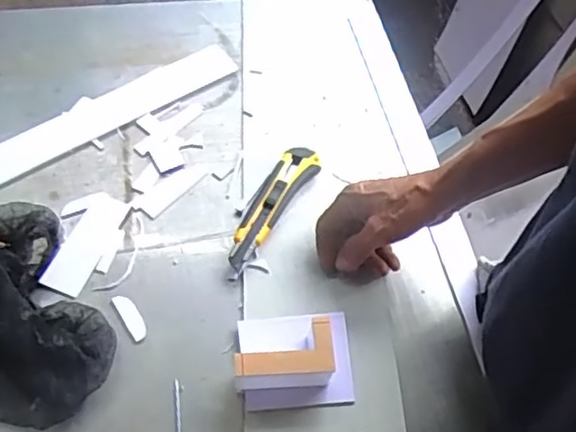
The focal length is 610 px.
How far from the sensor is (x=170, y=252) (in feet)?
1.989

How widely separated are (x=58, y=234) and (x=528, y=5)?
49.24 inches

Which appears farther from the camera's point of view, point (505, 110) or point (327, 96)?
point (505, 110)

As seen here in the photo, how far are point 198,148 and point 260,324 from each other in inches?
8.83

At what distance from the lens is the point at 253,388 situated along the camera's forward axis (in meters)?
0.534

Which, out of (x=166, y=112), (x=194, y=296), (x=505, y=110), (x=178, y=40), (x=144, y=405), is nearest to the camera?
(x=144, y=405)

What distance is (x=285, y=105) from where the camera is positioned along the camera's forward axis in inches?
28.35

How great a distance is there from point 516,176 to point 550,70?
1.004 meters

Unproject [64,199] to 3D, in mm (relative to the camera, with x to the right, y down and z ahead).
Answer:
(-239, -18, 642)

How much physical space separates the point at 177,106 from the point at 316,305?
0.295m

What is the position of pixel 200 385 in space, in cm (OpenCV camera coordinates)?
(-7.7, 14.9, 53.6)

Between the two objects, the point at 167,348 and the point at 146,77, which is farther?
the point at 146,77

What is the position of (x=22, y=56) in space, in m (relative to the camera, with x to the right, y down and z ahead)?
(-0.326, -0.196, 0.738)

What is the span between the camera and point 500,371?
0.394 metres

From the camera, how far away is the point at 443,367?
1.853 feet

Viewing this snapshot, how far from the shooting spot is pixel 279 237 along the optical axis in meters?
0.625

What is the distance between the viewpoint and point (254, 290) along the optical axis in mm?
586

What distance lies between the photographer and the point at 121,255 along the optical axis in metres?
0.597

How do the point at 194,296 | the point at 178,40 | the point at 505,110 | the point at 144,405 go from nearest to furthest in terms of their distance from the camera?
the point at 144,405
the point at 194,296
the point at 178,40
the point at 505,110

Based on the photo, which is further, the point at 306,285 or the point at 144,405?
the point at 306,285

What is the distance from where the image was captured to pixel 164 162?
66.4cm

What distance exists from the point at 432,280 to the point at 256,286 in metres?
0.176

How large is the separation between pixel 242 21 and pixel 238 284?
0.386 meters
